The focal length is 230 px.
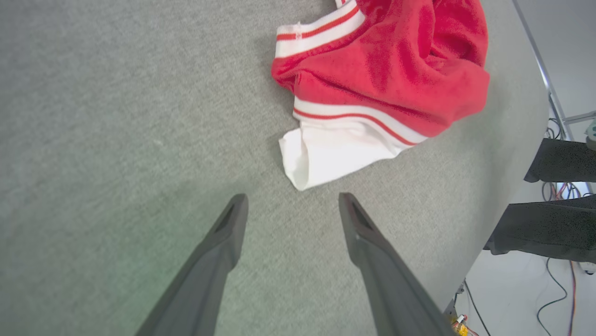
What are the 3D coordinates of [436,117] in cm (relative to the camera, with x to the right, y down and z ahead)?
(9.2, -4.1, 15.0)

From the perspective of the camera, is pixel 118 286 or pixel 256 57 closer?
pixel 118 286

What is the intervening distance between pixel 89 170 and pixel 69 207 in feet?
0.07

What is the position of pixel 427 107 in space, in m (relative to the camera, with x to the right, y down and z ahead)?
(0.082, -0.045, 0.142)

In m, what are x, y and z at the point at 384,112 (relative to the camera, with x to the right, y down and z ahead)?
(0.058, -0.045, 0.153)

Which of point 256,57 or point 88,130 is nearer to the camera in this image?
point 88,130

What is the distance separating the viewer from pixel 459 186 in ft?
0.83

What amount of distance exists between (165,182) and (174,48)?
0.08 meters

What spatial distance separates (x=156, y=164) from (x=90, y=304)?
0.246ft

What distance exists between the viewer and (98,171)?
0.11 m

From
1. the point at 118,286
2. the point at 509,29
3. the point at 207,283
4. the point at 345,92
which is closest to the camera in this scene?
the point at 207,283

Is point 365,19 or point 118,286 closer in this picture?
point 118,286

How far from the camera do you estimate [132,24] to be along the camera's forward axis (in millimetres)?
129

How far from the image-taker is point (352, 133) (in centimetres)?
16.7

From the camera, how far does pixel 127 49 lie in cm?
12.6

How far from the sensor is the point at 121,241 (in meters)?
0.11

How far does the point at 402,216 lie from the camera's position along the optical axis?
0.20 meters

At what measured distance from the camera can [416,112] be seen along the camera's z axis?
0.15m

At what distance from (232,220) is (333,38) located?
0.13 m

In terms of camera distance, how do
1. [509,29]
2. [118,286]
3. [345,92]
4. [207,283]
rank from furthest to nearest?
[509,29] > [345,92] > [118,286] > [207,283]

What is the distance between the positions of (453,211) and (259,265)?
0.22 metres

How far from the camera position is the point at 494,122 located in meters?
0.31
